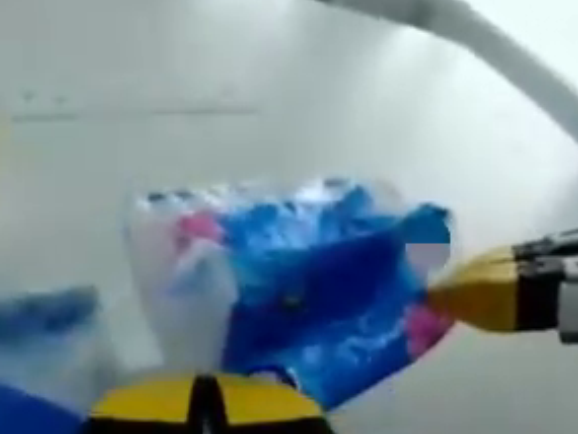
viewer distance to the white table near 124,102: 15.6 inches.
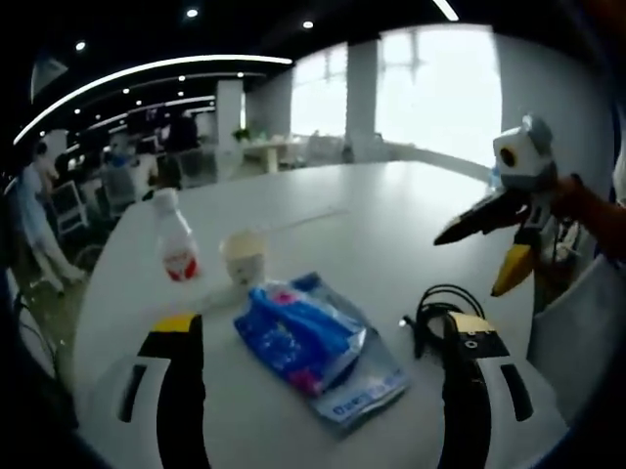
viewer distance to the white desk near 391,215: 23.0 inches.
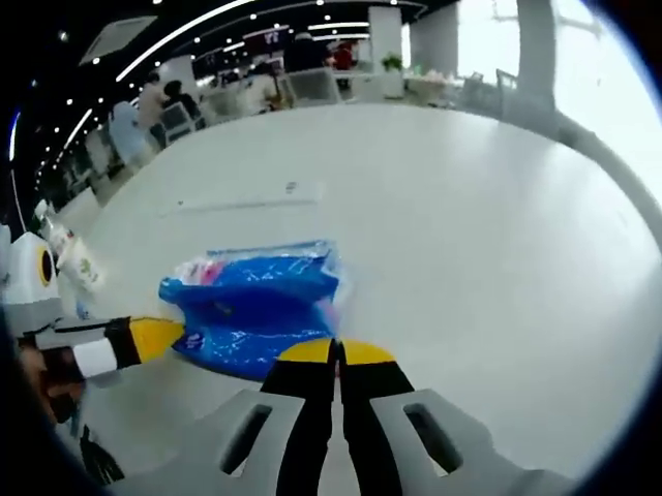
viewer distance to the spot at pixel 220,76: 81.2 inches.
